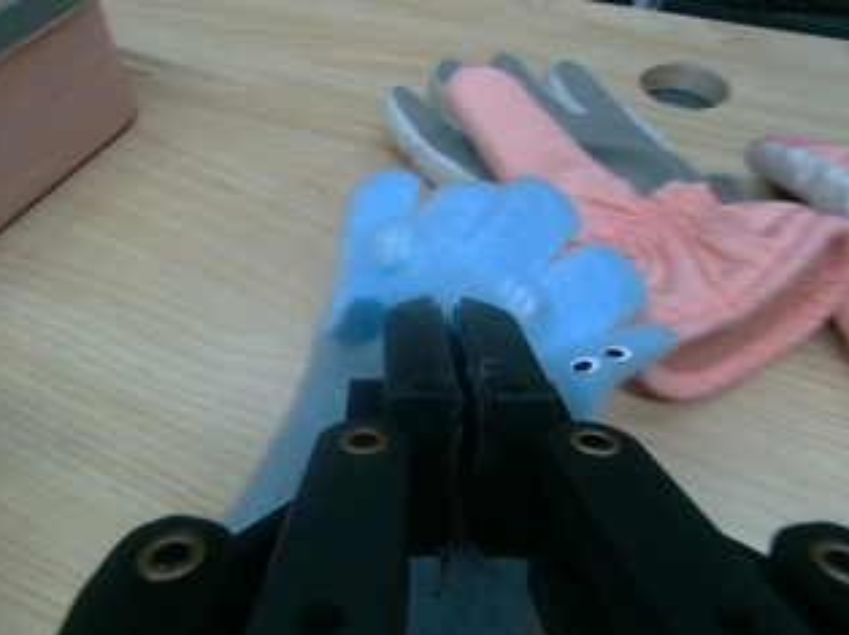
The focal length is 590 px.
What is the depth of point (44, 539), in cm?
20.3
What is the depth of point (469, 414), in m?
0.08
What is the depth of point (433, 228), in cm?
11.5
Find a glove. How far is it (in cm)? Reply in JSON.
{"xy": [747, 266], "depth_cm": 19.6}
